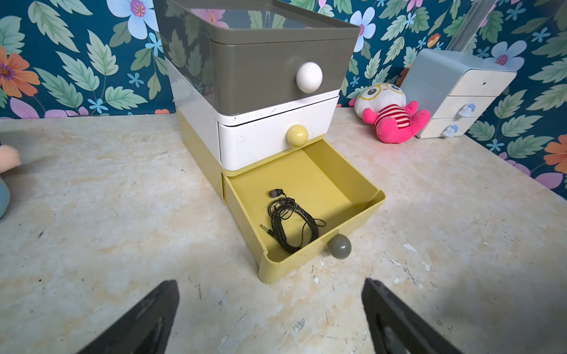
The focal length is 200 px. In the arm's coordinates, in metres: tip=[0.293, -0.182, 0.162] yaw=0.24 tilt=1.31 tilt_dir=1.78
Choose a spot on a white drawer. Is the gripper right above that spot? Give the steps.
White drawer: at (255, 140)
Going straight down, the gripper lands at: (253, 352)
Gap right in the picture ≈ -0.020 m
Gap up in the picture ≈ 0.173 m
Picture right, in the arm's axes = (cos(yaw), sin(yaw)) = (cos(0.24), sin(0.24)) = (0.971, 0.238)
Picture up, in the arm's axes = (-sin(yaw), cos(yaw)) = (-0.238, 0.971)
Move = gap right × picture right + gap up × picture up = -0.020 × (0.971, 0.238) + 0.173 × (-0.238, 0.971) = (-0.061, 0.163) m
Goal = tip + move = (0.293, -0.182) + (-0.061, 0.163) = (0.232, -0.019) m
Length of the move = √((-0.061)² + 0.163²) = 0.174 m
Lined up (within 0.02 m)? 0.174 ≥ 0.02, so no
